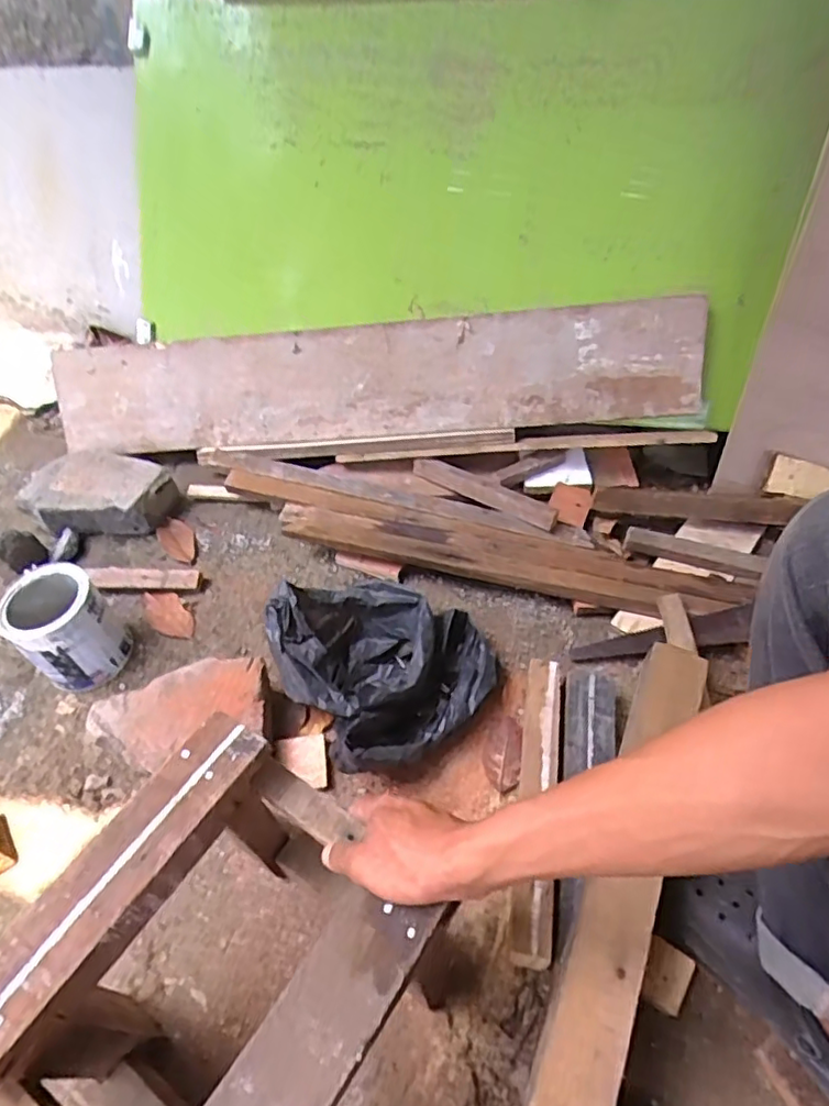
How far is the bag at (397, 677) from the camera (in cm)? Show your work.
Edge pixels: (273, 662), (499, 662)
Real size ≈ 26.9 cm
Size in the image = 499 - 273 = 226 px
Focal length ≈ 650 px
Distance from the camera = focal length * real size / size in the image = 650 * 26.9 / 226 = 77.4 cm
